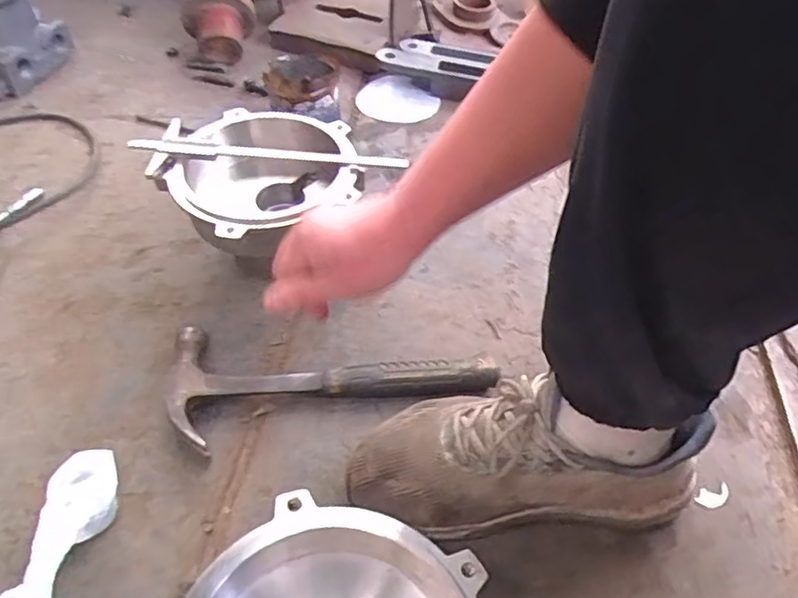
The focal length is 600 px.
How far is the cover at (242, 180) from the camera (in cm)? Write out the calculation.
Opposite edges: (171, 196), (350, 127)
Actual size: about 21.6 cm
Size in the image = sqrt((350 - 171)^2 + (196 - 127)^2) = 192 px
Depth = focal length * actual size / size in the image = 600 * 21.6 / 192 = 67.5 cm
